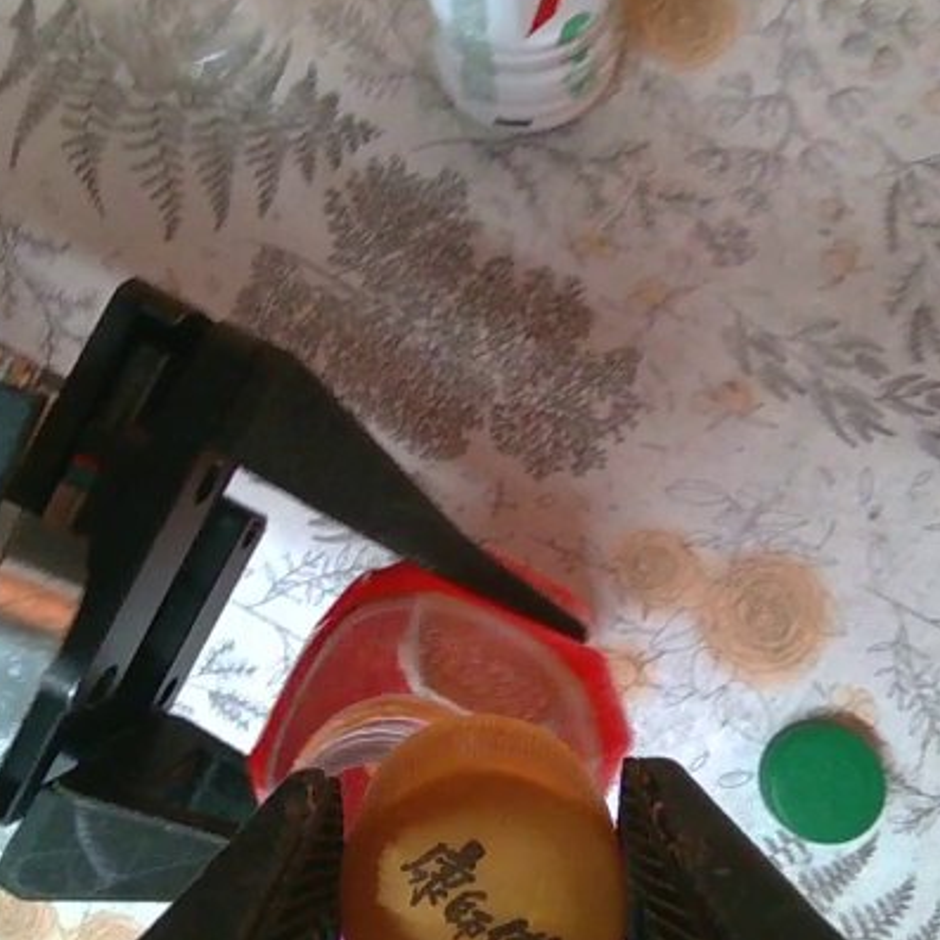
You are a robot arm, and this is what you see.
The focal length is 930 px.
Input: Which sits closer to the frame's left border: the round golden-brown plastic cap located at (481, 872) or the green cap located at (822, 777)?
Output: The round golden-brown plastic cap
Input: If the wrist camera rolled 180 degrees about its lens axis, on which side of the round golden-brown plastic cap located at (481, 872) would the green cap located at (822, 777) appear, right or left?
Output: Left
Input: Starting at the camera, which would the arm touch after the longer straight move, the round golden-brown plastic cap located at (481, 872) or the green cap located at (822, 777)?
Output: The green cap
